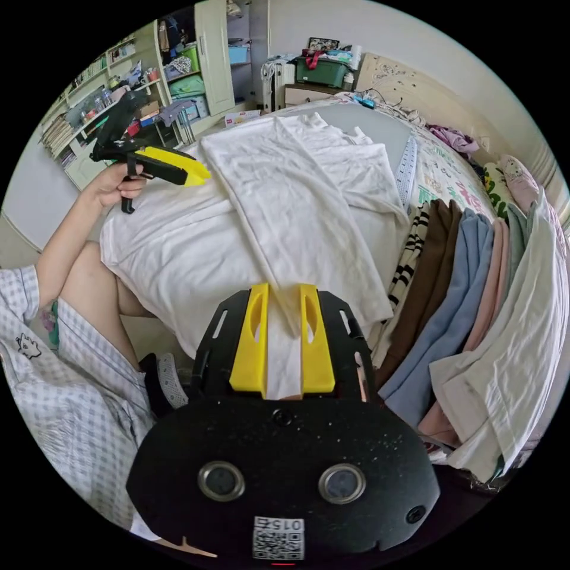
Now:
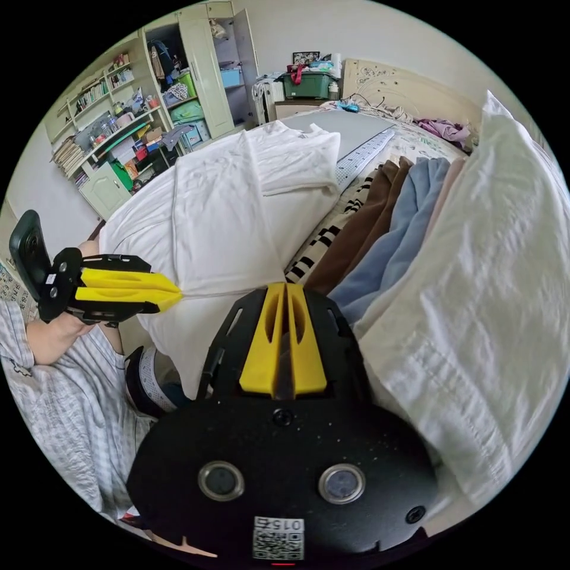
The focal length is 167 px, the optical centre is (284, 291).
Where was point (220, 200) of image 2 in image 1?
[303, 217]
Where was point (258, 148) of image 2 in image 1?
[307, 144]
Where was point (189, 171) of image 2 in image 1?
[229, 158]
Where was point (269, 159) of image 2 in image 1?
[331, 166]
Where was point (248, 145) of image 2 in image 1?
[293, 137]
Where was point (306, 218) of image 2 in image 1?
[390, 255]
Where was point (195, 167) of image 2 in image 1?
[233, 154]
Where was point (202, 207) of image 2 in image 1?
[282, 221]
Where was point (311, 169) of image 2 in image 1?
[381, 193]
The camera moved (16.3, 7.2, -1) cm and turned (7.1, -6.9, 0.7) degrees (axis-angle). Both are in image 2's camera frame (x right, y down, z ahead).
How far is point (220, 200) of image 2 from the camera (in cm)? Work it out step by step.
In image 1: (303, 217)
Lens distortion: too large to triangulate
Estimated depth ≈ 24.6 cm
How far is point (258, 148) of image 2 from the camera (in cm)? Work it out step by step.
In image 1: (307, 144)
Lens distortion: too large to triangulate
Estimated depth ≈ 35.3 cm
